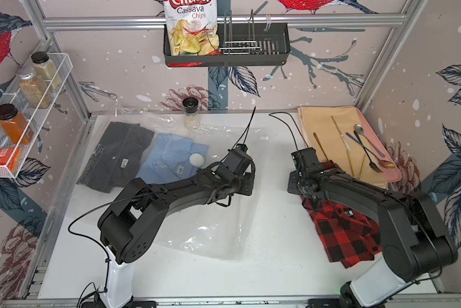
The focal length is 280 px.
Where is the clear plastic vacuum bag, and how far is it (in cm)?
(161, 148), 105.3 cm
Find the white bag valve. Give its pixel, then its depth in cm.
(195, 159), 104.3 cm
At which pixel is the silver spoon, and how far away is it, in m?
(358, 129), 1.157 m
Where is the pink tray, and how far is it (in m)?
(386, 165), 1.035 m
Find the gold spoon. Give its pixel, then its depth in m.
(315, 138), 1.140 m
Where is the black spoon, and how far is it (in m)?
(373, 166), 1.050 m
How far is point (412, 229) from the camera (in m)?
0.470
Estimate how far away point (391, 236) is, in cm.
47.8
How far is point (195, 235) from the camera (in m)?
0.879
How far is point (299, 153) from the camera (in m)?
0.772
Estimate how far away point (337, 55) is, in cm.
111.5
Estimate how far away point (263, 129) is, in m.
1.079
